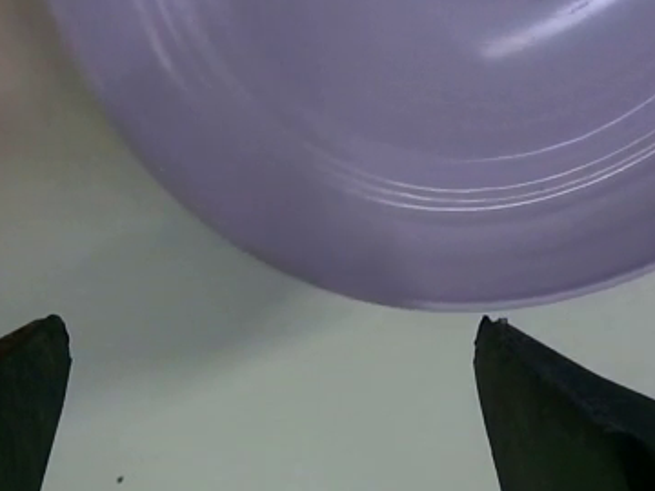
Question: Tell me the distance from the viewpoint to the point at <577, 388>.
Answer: Maybe 10.4 cm.

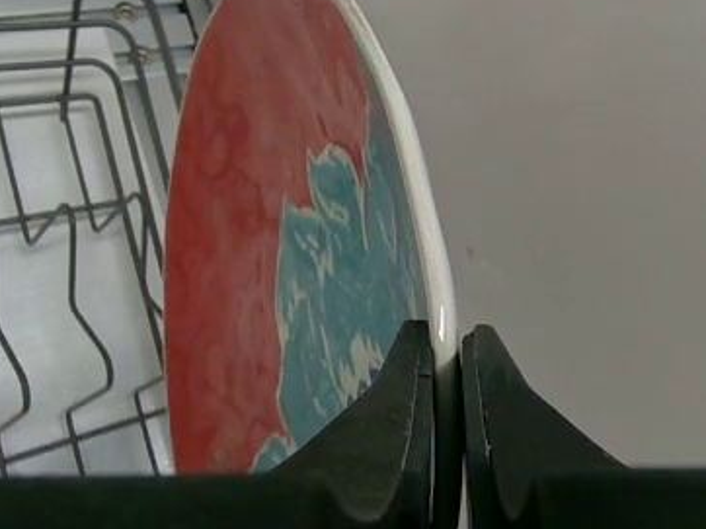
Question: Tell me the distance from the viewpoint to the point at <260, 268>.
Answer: Maybe 21.7 cm.

